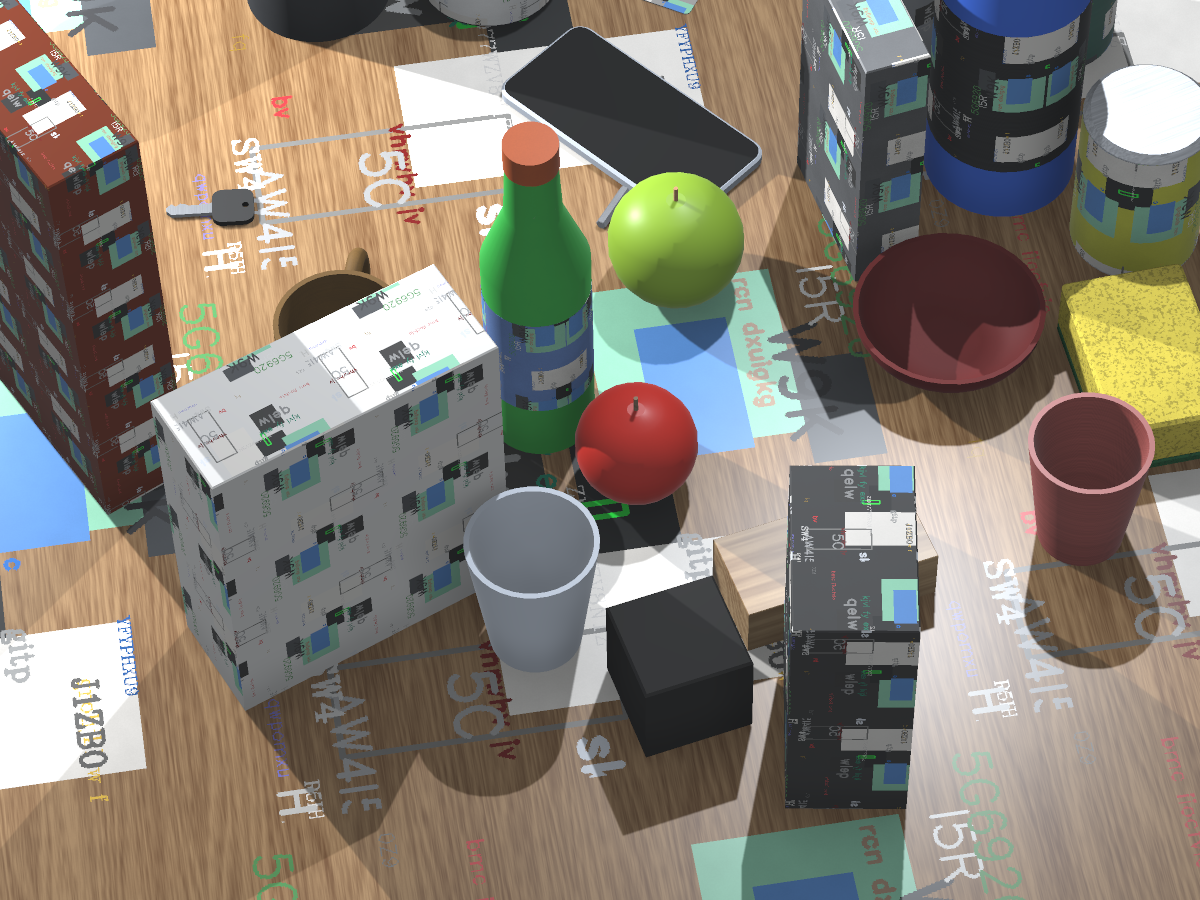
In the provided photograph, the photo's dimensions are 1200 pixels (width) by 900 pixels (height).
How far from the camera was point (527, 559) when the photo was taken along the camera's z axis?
229.5 centimetres

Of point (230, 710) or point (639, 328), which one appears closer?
point (230, 710)

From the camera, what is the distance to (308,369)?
2159 mm

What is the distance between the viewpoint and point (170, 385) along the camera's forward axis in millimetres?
2309

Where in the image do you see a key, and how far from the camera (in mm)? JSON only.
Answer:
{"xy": [221, 208], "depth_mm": 2482}

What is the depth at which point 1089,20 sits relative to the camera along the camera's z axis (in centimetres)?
238.3

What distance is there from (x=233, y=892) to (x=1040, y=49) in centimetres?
64.3

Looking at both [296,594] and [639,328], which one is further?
[639,328]

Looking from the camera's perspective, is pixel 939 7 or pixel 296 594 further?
pixel 939 7

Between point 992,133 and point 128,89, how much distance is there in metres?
0.52

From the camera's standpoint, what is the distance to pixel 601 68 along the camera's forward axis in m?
2.54

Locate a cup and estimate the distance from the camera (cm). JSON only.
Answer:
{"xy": [1087, 474], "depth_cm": 233.8}

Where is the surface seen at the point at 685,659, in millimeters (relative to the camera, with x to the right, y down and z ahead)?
(45, 109, 2223)

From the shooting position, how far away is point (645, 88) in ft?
8.29

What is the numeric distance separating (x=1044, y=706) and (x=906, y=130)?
33.0cm

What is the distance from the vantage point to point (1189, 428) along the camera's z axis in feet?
7.68

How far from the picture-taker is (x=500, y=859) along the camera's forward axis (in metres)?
2.22

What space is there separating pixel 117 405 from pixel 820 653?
1.398 ft

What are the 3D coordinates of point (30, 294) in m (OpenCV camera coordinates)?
(-0.302, -0.082, 2.262)
